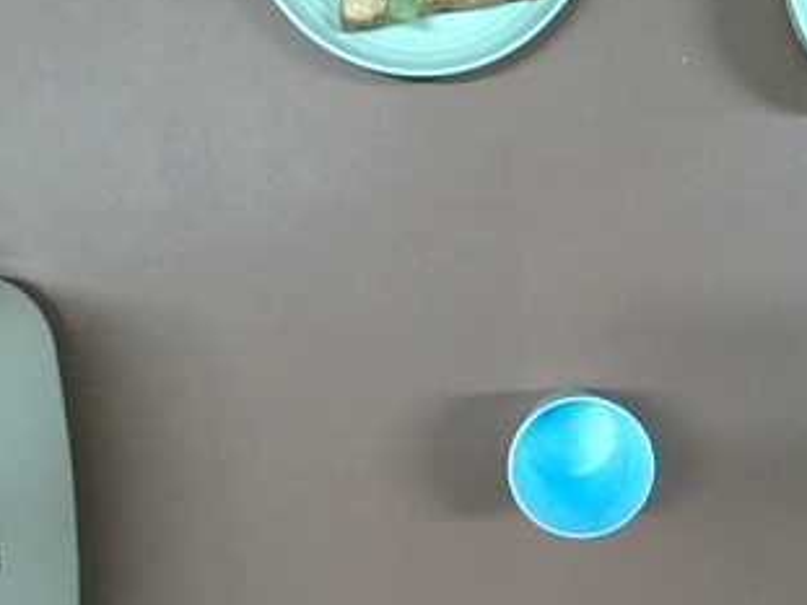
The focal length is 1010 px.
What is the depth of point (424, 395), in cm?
61.1
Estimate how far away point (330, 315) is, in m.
0.60
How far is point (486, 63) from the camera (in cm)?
58.1
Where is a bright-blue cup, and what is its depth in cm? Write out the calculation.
Position in the image: (585, 458)
Edge pixels: (509, 466), (652, 466)
Size in pixels = 652 - 509 = 143 px
True size: about 8.3 cm
Depth = focal length * true size / size in pixels = 1010 * 8.3 / 143 = 58.6 cm
